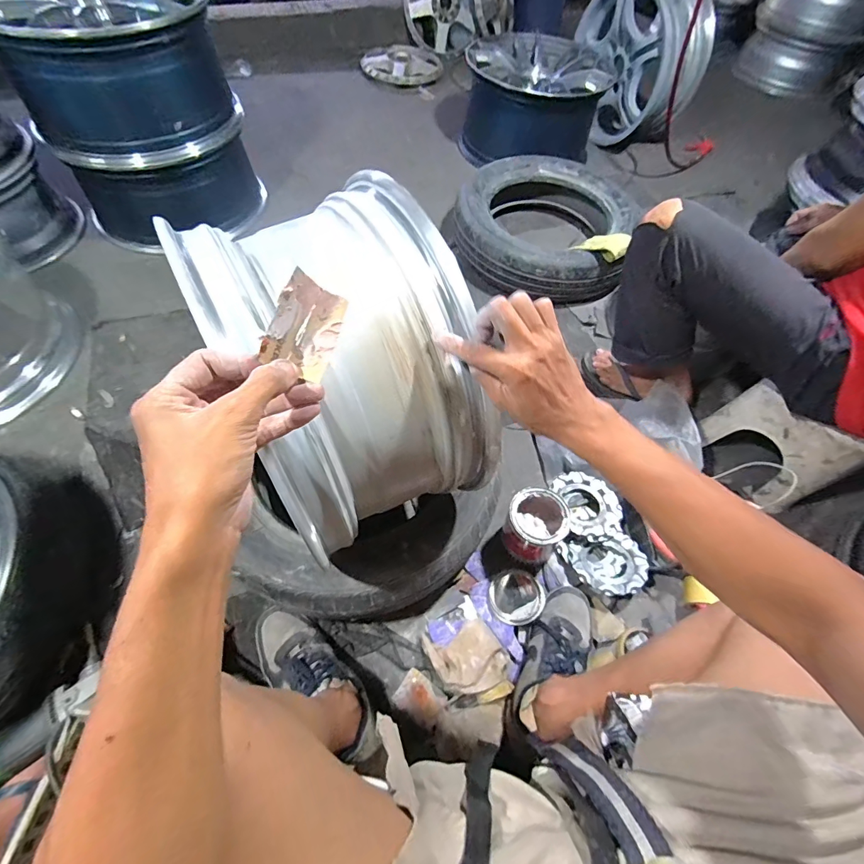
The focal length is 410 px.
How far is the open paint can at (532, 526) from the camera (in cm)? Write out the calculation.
Endpoints: (536, 487), (536, 565)
Real size ~ 14.5 cm
Apparent size = 565 - 487 = 78 px
Depth = focal length * real size / apparent size = 410 * 14.5 / 78 = 76.2 cm
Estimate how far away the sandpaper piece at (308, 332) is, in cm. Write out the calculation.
Endpoints: (298, 267), (261, 364)
Real size ~ 7.2 cm
Apparent size = sqrt((298 - 261)**2 + (364 - 267)**2) = 104 px
Depth = focal length * real size / apparent size = 410 * 7.2 / 104 = 28.4 cm
